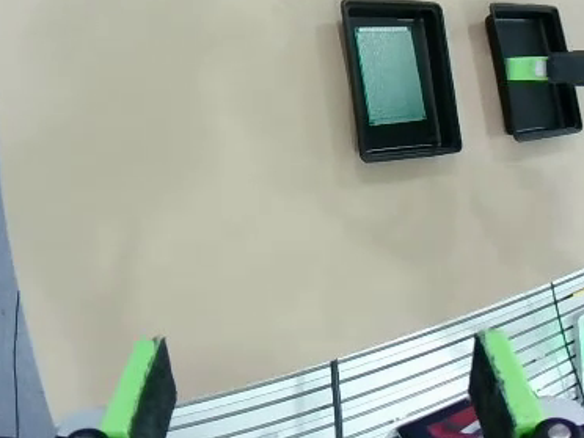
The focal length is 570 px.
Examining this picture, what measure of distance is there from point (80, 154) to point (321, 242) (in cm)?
27.4

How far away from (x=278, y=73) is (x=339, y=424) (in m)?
0.46

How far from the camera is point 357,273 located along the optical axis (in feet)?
2.11

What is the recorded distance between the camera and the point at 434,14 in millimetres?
648

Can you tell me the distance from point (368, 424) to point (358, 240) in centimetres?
32.4

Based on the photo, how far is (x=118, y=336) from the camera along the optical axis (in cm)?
55.0

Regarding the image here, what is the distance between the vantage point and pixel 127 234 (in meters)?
0.55

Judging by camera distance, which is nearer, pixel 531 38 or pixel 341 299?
pixel 341 299

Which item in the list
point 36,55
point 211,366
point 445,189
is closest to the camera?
point 36,55

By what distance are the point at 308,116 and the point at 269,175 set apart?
80mm

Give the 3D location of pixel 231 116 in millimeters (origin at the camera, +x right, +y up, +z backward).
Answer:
(-64, 107, -590)

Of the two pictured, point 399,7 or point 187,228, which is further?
point 399,7

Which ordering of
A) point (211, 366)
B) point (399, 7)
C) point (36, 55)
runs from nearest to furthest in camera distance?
1. point (36, 55)
2. point (211, 366)
3. point (399, 7)

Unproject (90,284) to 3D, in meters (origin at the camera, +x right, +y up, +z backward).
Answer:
(-0.201, -0.068, -0.540)

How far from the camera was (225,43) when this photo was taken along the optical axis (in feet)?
1.92

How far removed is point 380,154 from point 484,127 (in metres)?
0.18

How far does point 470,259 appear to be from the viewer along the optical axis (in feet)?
2.29

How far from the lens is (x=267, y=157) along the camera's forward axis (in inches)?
23.81

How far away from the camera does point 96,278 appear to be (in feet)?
1.78

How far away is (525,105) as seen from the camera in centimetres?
73.3

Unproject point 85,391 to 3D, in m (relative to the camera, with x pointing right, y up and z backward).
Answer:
(-0.211, -0.178, -0.537)

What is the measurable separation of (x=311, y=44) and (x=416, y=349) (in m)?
0.47

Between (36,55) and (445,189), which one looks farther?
(445,189)
